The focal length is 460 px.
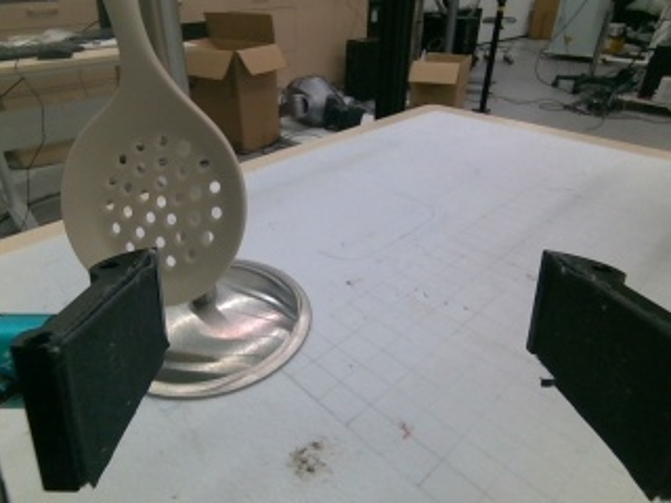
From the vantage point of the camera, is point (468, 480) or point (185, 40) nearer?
point (468, 480)

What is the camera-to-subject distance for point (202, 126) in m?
0.207

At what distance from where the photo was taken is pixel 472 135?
0.688 m

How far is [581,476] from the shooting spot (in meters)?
0.231

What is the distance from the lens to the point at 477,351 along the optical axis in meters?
0.302

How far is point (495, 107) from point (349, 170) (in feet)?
10.055

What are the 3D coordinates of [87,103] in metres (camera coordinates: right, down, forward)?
(-1.011, -0.601, 1.773)

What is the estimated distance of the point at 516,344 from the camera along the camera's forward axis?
1.012 feet

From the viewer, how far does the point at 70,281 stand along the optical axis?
0.355 meters

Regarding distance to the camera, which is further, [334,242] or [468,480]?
[334,242]

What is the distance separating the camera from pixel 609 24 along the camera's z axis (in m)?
4.077

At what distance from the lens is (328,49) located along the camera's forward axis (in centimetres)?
320.5

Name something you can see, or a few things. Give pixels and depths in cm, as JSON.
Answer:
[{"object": "spoon", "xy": [154, 193], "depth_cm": 21.9}, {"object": "stand", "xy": [250, 323], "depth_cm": 30.9}]

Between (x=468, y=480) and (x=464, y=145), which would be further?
(x=464, y=145)

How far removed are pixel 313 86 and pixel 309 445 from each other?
2615mm

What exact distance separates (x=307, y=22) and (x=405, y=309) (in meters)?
3.068

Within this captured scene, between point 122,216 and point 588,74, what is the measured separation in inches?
171.92

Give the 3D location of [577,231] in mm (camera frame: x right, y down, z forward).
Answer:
(225, -19, 441)
